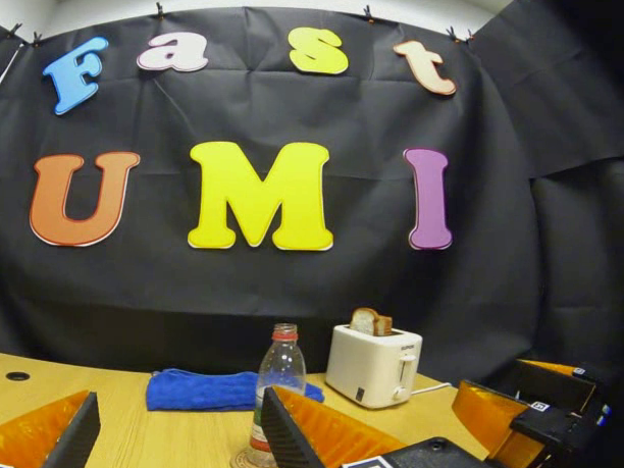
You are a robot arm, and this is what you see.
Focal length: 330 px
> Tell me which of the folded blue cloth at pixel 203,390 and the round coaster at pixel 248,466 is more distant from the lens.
The folded blue cloth is deeper.
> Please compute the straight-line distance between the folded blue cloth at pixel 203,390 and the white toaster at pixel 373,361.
33.0 cm
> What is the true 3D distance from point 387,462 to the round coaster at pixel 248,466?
Somewhere around 36.6 cm.
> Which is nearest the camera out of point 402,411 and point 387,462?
Point 387,462.
